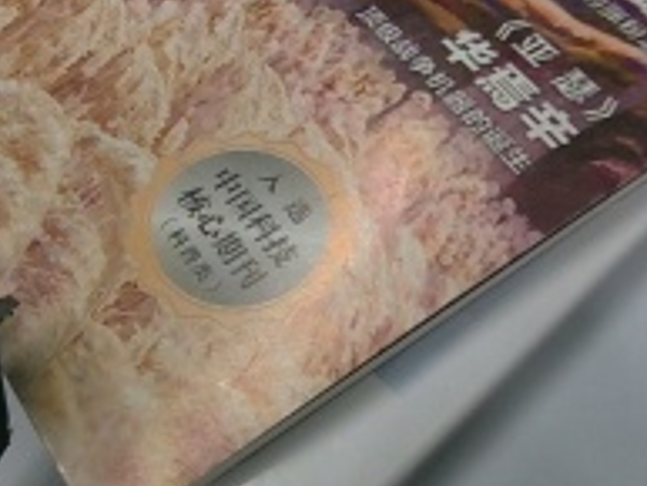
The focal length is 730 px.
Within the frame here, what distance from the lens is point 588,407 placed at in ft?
0.380

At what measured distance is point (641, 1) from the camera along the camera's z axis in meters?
0.127

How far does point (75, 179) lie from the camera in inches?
4.35

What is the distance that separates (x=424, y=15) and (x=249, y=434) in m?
0.075

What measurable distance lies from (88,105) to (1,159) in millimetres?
16

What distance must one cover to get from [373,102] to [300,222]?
24 mm

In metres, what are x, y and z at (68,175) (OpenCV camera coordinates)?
(-0.039, -0.010, 0.111)

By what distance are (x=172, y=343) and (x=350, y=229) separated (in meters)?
0.030

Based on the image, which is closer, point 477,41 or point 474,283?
point 474,283

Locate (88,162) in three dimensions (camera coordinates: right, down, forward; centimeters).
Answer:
(-3.6, -1.2, 11.2)

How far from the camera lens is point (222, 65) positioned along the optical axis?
120 millimetres

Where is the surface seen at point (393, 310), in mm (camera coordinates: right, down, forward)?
(10, 9, 99)

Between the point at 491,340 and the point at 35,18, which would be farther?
the point at 35,18

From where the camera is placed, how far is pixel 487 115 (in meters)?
0.115

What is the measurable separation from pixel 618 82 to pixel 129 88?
0.078 m

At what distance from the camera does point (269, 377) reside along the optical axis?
95 mm

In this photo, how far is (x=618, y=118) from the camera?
11.5 cm

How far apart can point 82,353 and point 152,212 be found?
0.024m

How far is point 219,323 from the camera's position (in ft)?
0.324

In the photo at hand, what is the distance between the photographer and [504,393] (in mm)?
116
